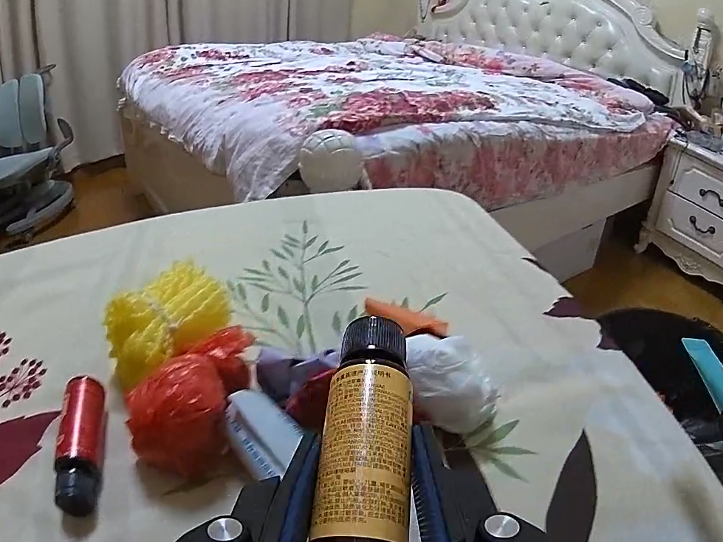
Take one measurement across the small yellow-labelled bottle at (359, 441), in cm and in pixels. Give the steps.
True span ~ 2.2 cm
Edges: (321, 438), (411, 447)
Span in the image = sqrt((411 - 321)**2 + (447 - 438)**2) = 90 px
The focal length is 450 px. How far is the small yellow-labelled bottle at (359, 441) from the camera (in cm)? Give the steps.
Depth = focal length * true span / span in the image = 450 * 2.2 / 90 = 11.0 cm
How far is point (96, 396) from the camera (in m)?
0.203
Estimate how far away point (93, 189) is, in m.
2.169
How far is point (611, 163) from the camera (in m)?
1.222
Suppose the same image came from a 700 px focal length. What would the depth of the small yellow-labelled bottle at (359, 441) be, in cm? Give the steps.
Depth = focal length * true span / span in the image = 700 * 2.2 / 90 = 17.1 cm
